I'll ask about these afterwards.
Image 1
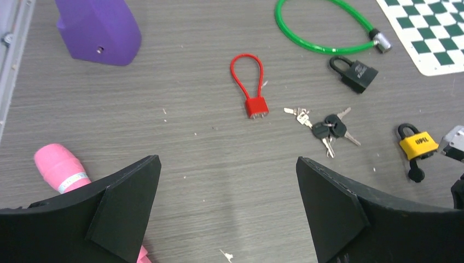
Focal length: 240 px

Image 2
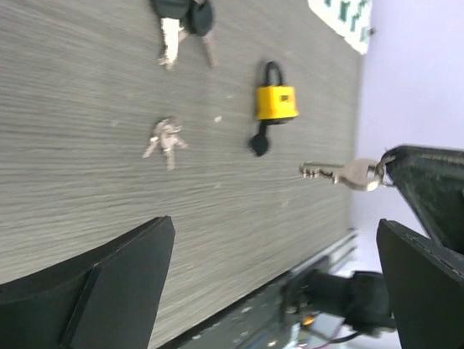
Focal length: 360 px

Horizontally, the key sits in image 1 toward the right.
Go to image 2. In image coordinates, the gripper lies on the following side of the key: left.
